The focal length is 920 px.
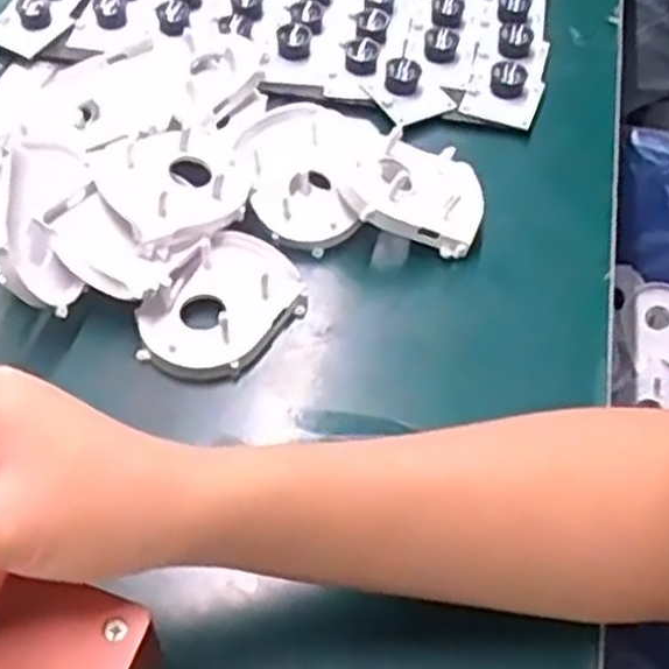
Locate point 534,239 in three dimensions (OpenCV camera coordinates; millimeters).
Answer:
(111, -53, 514)

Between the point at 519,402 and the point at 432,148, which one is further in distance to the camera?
the point at 432,148

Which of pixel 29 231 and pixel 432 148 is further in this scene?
pixel 432 148

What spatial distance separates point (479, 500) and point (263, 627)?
111 millimetres

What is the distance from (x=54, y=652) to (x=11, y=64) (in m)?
0.413

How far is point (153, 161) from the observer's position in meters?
0.473

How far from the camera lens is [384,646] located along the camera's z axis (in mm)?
377

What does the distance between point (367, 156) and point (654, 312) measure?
469mm

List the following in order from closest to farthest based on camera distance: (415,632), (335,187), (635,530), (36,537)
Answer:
(36,537), (635,530), (415,632), (335,187)

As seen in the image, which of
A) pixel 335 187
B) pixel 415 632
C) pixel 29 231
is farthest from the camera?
pixel 335 187

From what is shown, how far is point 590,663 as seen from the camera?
366 mm

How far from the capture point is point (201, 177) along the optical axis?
0.480m

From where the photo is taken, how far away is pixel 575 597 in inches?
14.01

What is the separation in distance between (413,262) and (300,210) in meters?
0.068

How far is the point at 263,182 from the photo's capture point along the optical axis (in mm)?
496

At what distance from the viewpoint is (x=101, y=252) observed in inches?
17.43

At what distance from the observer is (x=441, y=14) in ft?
1.967

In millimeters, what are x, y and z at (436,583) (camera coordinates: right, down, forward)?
(37, 91, 344)

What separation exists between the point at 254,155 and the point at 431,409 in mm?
171

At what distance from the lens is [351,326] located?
471 mm

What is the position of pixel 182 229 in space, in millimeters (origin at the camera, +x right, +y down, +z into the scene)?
(-77, -53, 457)

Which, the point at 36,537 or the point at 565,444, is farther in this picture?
the point at 565,444

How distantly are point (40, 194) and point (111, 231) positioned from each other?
0.131ft
